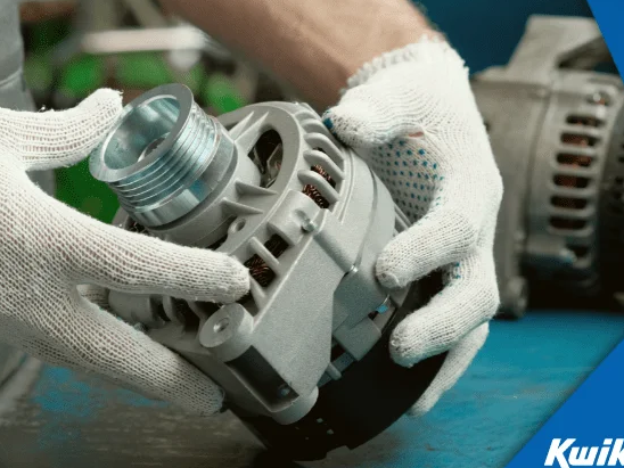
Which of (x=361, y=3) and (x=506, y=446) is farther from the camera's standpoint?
(x=361, y=3)

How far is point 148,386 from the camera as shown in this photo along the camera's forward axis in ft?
2.56

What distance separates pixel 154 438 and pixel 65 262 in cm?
34

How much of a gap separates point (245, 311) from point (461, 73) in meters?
0.52

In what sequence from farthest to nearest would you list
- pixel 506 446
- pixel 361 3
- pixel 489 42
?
1. pixel 489 42
2. pixel 361 3
3. pixel 506 446

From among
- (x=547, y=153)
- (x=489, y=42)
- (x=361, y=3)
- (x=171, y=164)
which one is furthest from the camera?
(x=489, y=42)

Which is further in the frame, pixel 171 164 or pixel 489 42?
pixel 489 42

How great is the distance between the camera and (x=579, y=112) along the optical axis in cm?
151

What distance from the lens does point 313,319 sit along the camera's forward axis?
757mm

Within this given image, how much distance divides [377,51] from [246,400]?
507 mm

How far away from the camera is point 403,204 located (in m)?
1.01

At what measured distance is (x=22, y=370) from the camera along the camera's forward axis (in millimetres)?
1211

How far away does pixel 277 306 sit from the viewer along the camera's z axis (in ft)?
2.38

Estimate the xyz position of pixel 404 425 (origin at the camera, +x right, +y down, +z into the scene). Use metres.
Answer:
(0.10, 0.21, 0.99)

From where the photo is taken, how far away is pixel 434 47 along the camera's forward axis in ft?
3.58

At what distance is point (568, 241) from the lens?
4.93ft

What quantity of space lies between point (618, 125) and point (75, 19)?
178cm

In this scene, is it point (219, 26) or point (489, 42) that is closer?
point (219, 26)

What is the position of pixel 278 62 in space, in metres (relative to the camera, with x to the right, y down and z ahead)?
(-0.04, -0.23, 1.21)

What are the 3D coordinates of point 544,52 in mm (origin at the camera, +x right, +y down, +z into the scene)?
(405, -315, 1606)

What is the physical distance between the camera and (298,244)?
0.74m

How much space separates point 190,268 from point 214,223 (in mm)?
73

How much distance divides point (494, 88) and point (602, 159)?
0.23 metres
